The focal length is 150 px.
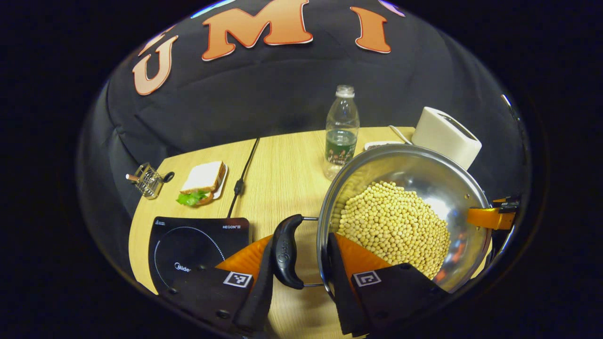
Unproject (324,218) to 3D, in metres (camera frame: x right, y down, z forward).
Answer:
(0.021, 0.050, 0.129)

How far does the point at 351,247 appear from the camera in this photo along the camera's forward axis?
0.104m

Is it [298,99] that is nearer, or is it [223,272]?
[223,272]

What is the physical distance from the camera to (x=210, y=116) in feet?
1.430

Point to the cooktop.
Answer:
(193, 247)

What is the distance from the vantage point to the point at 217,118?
44.9cm

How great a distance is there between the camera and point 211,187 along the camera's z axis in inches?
11.27

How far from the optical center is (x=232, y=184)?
0.335m

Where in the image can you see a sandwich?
(203, 183)

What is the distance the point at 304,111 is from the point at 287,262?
0.487 meters

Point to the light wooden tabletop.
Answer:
(277, 178)

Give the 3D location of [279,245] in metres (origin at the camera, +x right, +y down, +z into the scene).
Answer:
(-0.018, 0.071, 0.109)

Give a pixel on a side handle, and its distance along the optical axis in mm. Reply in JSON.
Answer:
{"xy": [287, 252], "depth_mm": 106}

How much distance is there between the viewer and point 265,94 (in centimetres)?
41.1

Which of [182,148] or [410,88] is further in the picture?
[182,148]

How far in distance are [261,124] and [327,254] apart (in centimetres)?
50.0

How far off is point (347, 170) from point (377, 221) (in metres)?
0.096

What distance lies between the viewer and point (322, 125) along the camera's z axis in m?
0.517

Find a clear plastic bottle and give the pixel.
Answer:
(342,129)

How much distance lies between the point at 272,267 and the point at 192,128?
61.9 centimetres

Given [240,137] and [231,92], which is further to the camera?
[240,137]

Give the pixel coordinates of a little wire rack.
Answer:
(148, 181)

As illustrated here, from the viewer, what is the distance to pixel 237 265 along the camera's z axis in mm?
77
